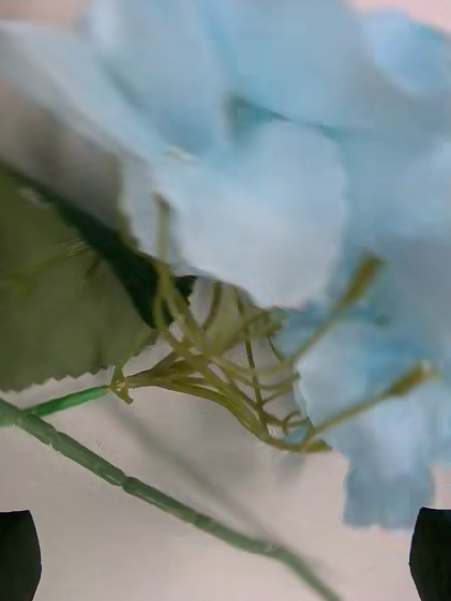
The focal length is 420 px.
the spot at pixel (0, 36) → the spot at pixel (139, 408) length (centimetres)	11.8
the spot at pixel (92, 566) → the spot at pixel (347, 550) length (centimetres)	11.3
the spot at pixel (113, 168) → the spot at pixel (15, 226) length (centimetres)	3.3
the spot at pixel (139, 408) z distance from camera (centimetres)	14.9
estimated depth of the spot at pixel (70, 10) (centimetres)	11.3
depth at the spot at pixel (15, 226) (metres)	0.122
